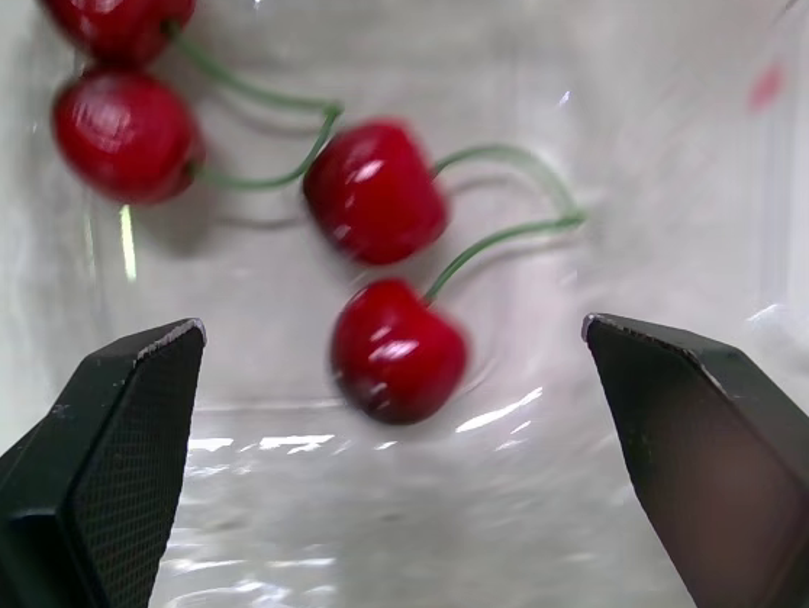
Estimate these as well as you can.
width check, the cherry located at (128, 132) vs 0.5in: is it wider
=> Yes.
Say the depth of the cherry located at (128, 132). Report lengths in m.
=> I'd estimate 0.107m.
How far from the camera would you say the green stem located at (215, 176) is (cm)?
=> It's 13.3cm away.
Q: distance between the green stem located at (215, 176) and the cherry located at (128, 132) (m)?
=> Estimated: 0.028m.
